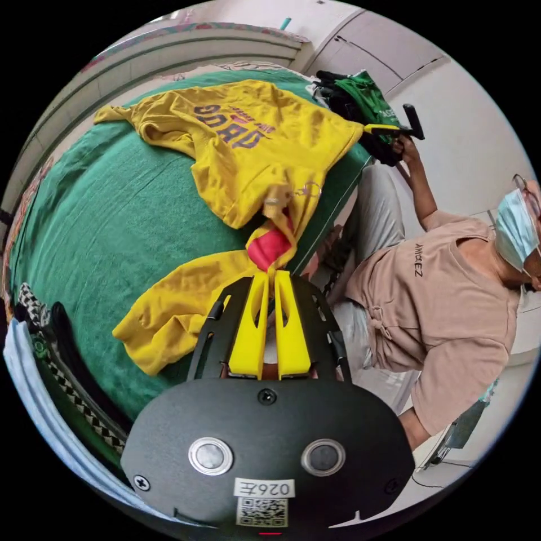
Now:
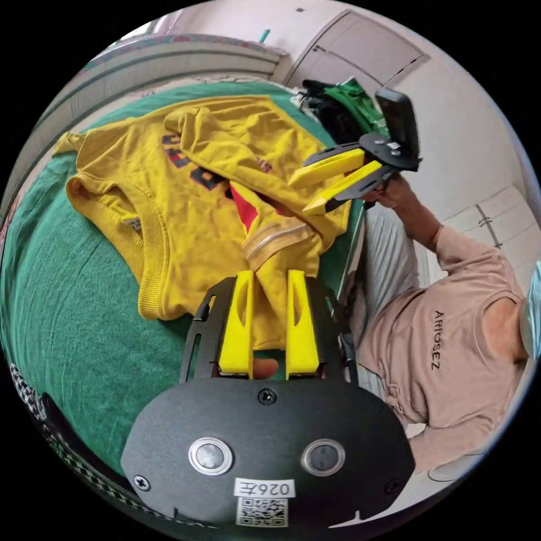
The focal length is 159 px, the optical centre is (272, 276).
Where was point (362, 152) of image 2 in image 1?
moved
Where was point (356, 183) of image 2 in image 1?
moved
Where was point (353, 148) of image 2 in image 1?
moved
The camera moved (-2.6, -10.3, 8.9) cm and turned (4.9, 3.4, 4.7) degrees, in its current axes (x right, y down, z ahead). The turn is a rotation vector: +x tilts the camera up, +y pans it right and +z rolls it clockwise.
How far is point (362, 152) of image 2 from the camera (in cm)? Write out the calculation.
In image 1: it moved, so can't triangulate
Depth ≈ 13.9 cm
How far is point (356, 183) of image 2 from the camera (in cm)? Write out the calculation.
In image 1: it moved, so can't triangulate
Depth ≈ 13.1 cm
